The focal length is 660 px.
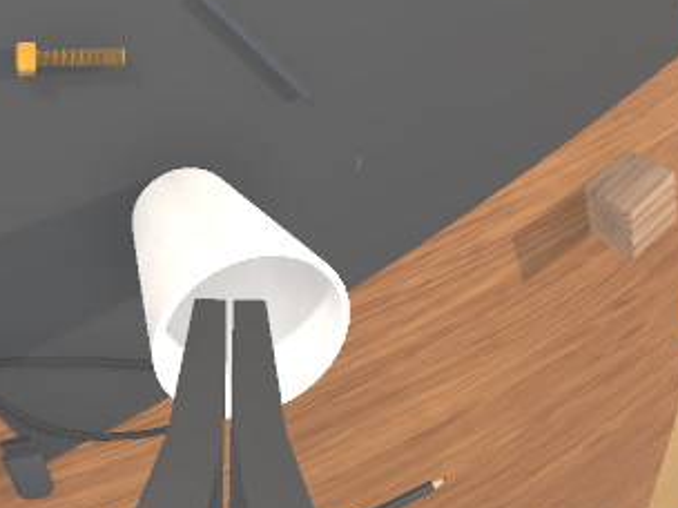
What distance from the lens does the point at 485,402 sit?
0.513 metres

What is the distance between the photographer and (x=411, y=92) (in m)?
0.344

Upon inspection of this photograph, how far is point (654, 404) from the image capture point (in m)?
0.686

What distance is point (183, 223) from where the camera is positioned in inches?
9.84

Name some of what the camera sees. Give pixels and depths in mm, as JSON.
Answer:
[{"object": "cup", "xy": [210, 237], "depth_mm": 233}, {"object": "plug", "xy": [27, 469], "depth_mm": 340}, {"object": "block", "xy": [632, 203], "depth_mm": 417}, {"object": "bolt", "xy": [65, 56], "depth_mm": 249}]

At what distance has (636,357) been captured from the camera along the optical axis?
0.607 m
